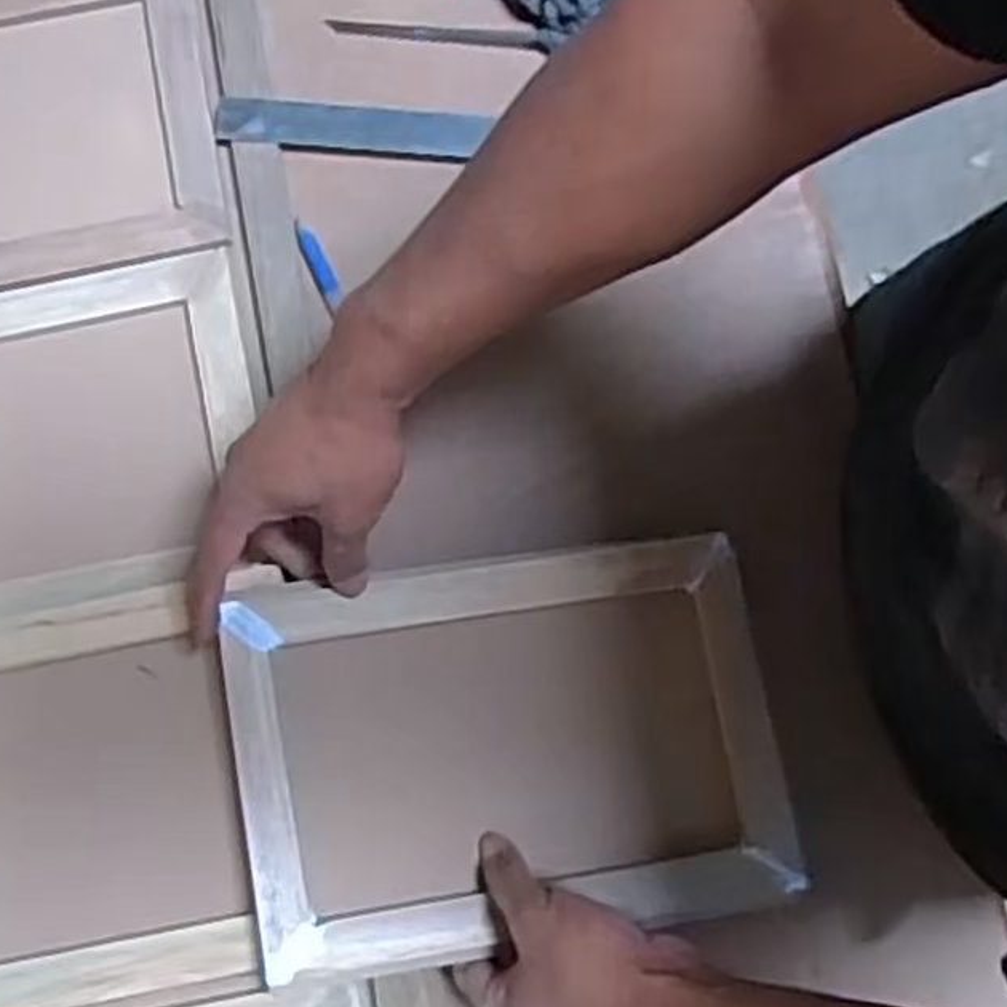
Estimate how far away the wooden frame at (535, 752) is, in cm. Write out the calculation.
Edge pixels: (235, 793), (773, 722)
Real size ≈ 29.1 cm
Size in the image = √((773 − 235)² + (793 − 722)²) = 543 px
Focal length ≈ 1150 px
Depth = focal length × real size ÷ size in the image = 1150 × 29.1 ÷ 543 = 61.6 cm
